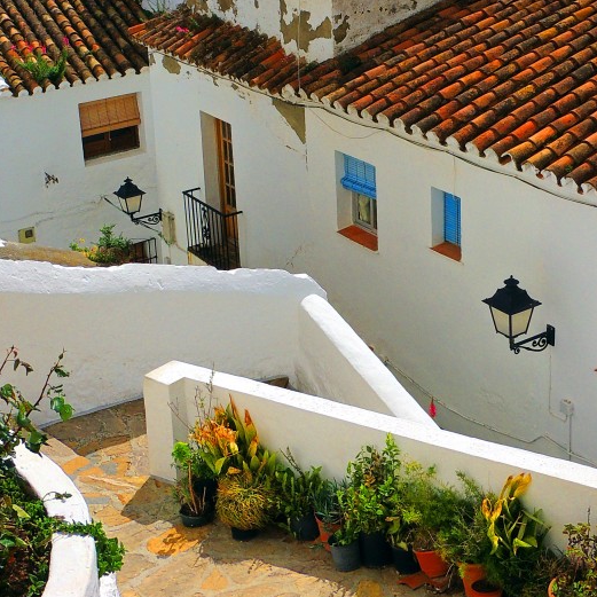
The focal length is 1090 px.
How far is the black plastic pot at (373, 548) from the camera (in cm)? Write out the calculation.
Edges: (375, 532), (375, 568)
Actual size ≈ 22.7 cm
Apparent size = 568 − 532 = 36 px
Depth = focal length × actual size ÷ apparent size = 1090 × 22.7 ÷ 36 = 687.3 cm
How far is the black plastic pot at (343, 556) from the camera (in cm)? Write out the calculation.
Edges: (339, 543), (344, 573)
Actual size ≈ 18.6 cm
Apparent size = √((344 − 339)² + (573 − 543)²) = 30 px
Depth = focal length × actual size ÷ apparent size = 1090 × 18.6 ÷ 30 = 675.8 cm
